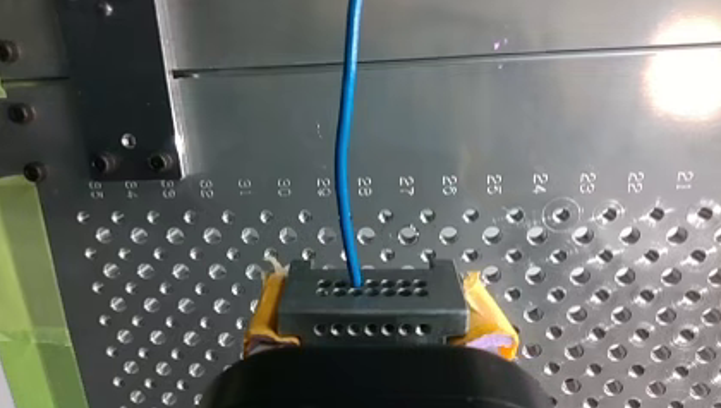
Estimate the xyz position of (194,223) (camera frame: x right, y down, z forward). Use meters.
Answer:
(-0.084, 0.010, 0.264)

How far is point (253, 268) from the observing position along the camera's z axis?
0.879 ft

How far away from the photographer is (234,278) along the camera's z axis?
269mm

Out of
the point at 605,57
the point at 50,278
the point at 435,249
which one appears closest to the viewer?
the point at 605,57

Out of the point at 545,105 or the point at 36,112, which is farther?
the point at 36,112

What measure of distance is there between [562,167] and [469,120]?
4.6 centimetres

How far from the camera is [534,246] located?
24.1 centimetres

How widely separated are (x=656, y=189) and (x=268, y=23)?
0.18 metres

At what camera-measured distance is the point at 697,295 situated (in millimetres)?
236

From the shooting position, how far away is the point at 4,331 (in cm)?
30.1

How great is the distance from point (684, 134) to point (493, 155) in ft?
0.26

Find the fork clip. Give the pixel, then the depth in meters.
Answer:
(375, 302), 0.107 meters

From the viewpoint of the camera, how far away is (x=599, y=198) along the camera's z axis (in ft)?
0.76

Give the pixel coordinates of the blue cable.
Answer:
(345, 170)

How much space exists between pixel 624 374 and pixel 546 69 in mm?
153

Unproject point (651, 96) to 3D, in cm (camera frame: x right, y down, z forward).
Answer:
(12.1, -4.5, 21.7)

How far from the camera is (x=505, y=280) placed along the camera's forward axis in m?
0.25

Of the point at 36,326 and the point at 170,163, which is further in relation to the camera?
the point at 36,326

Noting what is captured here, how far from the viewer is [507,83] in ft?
0.73
